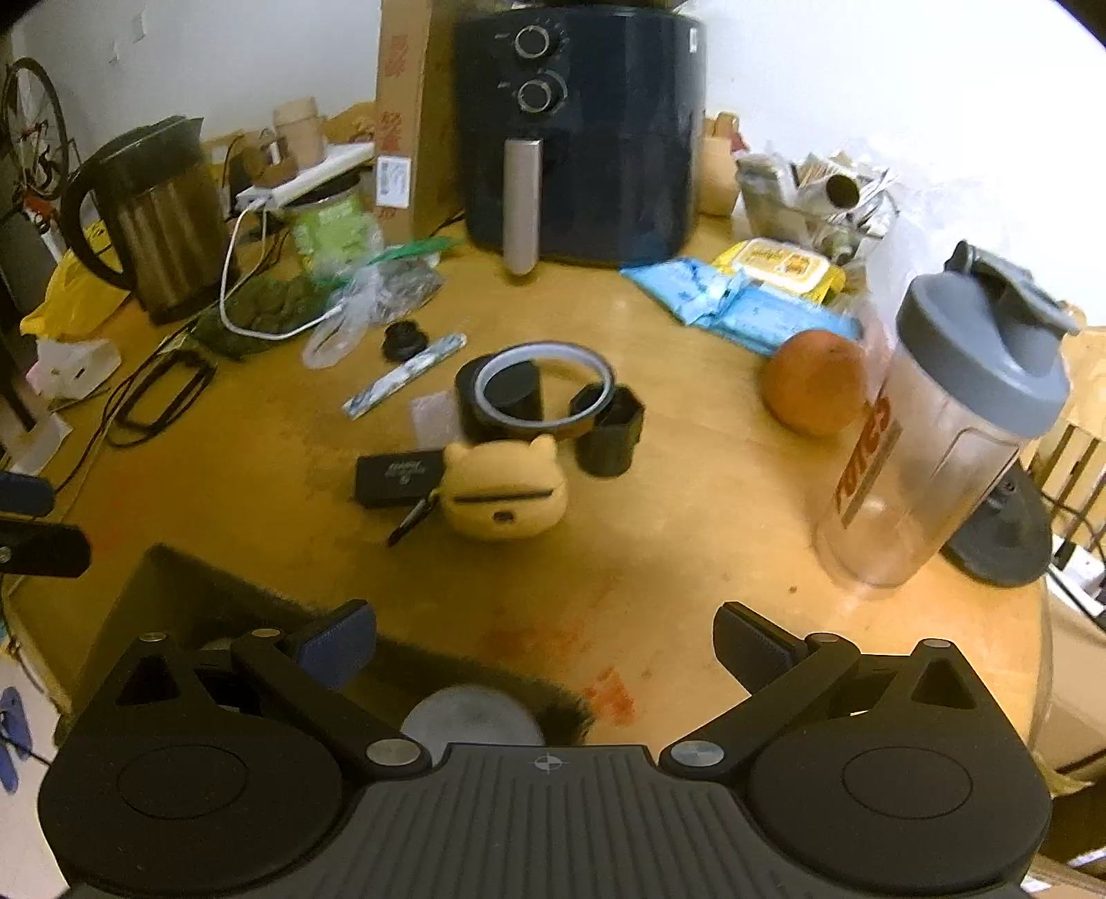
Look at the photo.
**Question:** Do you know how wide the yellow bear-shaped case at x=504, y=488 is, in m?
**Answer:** The yellow bear-shaped case at x=504, y=488: about 0.070 m.

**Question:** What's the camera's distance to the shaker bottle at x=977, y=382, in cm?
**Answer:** Depth: 14.3 cm.

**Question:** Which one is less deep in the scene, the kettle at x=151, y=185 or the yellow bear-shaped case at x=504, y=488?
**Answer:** The yellow bear-shaped case, it seems.

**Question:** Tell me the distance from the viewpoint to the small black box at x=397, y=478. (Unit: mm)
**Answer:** Roughly 313 mm from the viewpoint.

